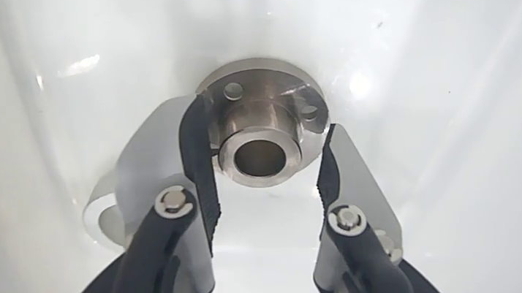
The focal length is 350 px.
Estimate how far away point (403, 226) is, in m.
0.192
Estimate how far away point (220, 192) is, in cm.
16.4
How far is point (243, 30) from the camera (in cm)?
11.8
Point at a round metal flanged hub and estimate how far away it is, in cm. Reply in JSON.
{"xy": [270, 120], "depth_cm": 11.9}
